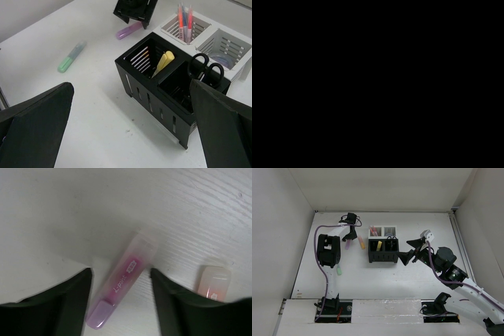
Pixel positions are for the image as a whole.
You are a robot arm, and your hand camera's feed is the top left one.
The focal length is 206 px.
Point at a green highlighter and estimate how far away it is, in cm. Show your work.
Location: (71, 57)
Edges: (59, 71), (83, 41)
Apparent span = √((83 − 59)² + (71 − 41)²) = 38 px
Real span ≈ 11.7 cm
Distance from the camera = focal length × real span ÷ apparent span = 206 × 11.7 ÷ 38 = 63.4 cm
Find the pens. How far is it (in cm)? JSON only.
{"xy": [185, 22], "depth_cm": 46.1}
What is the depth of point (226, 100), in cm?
10.0
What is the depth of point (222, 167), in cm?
9.4
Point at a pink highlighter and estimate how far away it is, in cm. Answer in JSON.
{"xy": [129, 30], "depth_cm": 62.2}
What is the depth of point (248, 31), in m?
0.573
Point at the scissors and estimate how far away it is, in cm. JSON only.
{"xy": [204, 69], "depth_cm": 34.5}
